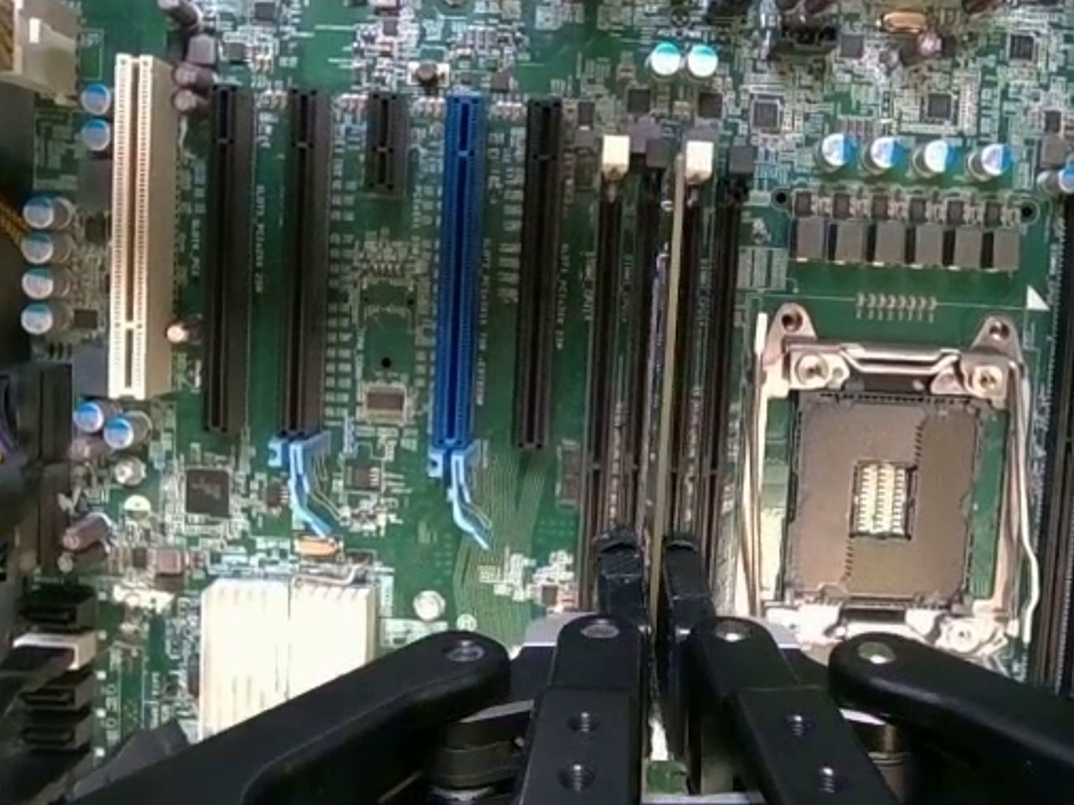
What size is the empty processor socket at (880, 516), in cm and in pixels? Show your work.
Real size ~ 5.5 cm
Opposite edges: (872, 602), (892, 399)
Apparent size = sqrt((892 - 872)**2 + (602 - 399)**2) = 204 px
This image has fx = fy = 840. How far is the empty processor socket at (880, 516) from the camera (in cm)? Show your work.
Depth = focal length * real size / apparent size = 840 * 5.5 / 204 = 22.6 cm
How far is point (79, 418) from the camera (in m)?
0.21
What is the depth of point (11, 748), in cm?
22.1
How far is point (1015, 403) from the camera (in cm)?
21.9
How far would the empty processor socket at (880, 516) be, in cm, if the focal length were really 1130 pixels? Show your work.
Depth = focal length * real size / apparent size = 1130 * 5.5 / 204 = 30.5 cm
